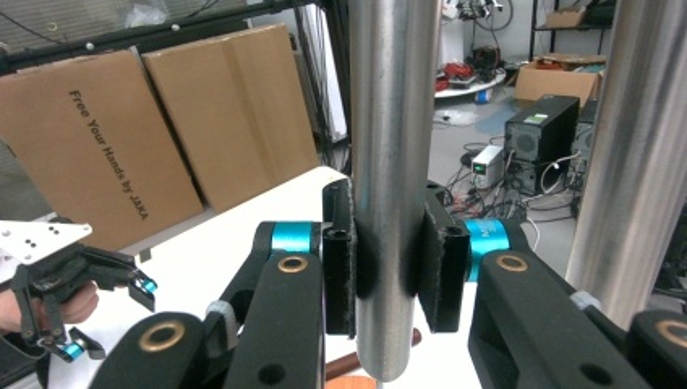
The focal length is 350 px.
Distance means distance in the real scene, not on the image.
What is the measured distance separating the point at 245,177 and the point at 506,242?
6.976 ft

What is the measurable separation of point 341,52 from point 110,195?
1372 millimetres

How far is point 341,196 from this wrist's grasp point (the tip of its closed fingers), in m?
0.019

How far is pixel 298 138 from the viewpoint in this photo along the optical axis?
2.244m

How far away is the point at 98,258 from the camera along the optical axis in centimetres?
40.6

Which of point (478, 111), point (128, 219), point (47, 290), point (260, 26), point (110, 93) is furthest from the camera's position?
point (478, 111)

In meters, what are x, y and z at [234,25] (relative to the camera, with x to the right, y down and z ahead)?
(-0.637, -0.978, 2.032)

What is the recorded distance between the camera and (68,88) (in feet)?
5.155

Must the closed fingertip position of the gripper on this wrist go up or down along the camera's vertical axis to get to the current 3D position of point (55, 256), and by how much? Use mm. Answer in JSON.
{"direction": "down", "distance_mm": 60}

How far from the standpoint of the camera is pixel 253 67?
6.366 ft

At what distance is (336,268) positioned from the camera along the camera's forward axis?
3.19 inches

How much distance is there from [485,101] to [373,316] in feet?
10.081

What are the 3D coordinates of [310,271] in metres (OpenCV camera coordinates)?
(-0.006, 0.015, 0.067)

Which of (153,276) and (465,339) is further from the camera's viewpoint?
(153,276)

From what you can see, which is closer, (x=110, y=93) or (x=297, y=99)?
(x=110, y=93)

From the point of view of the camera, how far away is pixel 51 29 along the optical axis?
2305 mm

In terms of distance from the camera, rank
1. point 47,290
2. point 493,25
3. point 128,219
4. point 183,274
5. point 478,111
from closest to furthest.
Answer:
point 47,290, point 183,274, point 128,219, point 478,111, point 493,25

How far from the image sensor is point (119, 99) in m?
1.703

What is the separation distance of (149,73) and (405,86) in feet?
6.828

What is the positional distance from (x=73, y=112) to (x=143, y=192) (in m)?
0.489

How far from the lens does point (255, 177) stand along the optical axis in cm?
214.8

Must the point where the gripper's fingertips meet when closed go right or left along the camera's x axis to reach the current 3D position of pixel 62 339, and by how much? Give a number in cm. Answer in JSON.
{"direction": "left", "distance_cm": 28.1}

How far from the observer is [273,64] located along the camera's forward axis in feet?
6.559

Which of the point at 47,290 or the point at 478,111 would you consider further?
the point at 478,111

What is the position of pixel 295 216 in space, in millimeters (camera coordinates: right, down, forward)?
(-95, 45, 698)

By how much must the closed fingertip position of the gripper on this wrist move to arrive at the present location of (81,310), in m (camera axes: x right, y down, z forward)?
(-0.321, 0.132, 0.303)

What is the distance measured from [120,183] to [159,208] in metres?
0.237
